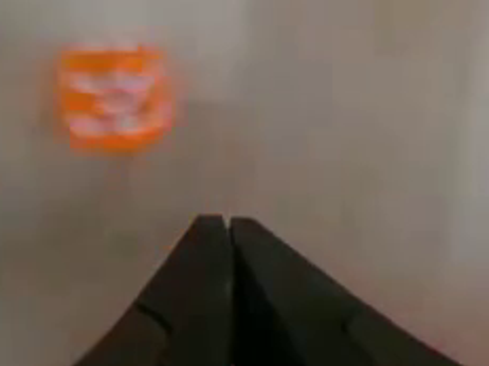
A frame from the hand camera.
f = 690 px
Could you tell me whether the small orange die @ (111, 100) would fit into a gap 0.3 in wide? No
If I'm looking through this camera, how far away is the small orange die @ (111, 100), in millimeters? Around 109 mm
